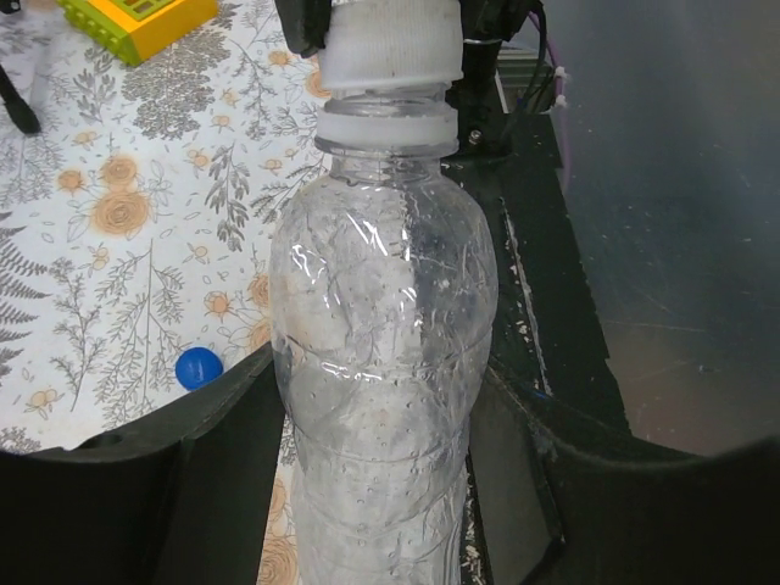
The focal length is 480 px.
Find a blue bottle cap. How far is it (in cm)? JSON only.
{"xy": [199, 366], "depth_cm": 32.7}
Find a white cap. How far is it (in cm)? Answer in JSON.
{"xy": [383, 43], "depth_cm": 8.9}
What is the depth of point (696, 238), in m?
0.416
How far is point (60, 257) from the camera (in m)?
0.365
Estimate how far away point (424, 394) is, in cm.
10.6
